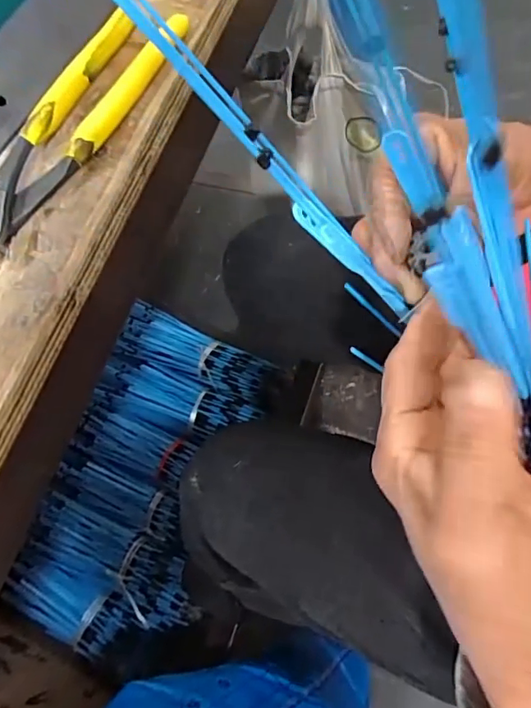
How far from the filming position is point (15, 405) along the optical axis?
0.752 ft

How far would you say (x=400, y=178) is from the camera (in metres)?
0.204

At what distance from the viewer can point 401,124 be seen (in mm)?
189

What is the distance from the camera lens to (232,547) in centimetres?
33.9

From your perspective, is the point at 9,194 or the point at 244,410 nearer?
the point at 9,194

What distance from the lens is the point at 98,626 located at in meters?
0.908

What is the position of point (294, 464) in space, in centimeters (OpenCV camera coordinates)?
(2.1, 7.2, 34.0)

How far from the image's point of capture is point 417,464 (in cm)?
17.5

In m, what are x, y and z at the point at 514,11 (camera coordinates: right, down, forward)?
(0.681, -0.935, 1.160)

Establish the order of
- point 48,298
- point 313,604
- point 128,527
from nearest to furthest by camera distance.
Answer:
point 48,298 → point 313,604 → point 128,527

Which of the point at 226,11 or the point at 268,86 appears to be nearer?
the point at 226,11

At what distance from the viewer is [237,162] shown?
0.914 meters

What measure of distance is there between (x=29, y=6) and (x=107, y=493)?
2.732 ft

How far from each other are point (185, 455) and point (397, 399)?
0.775 m

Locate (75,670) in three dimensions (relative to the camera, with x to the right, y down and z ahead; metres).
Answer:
(-0.298, 0.501, 0.896)

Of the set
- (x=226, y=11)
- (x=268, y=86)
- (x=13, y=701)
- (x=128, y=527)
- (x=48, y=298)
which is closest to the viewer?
(x=48, y=298)

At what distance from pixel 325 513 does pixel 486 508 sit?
0.595ft

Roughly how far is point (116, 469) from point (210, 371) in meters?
0.245

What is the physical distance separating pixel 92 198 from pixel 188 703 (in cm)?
51.1

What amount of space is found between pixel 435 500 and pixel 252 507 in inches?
7.03

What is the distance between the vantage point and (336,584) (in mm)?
304

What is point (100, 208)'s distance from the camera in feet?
0.797

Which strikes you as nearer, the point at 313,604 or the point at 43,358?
the point at 43,358
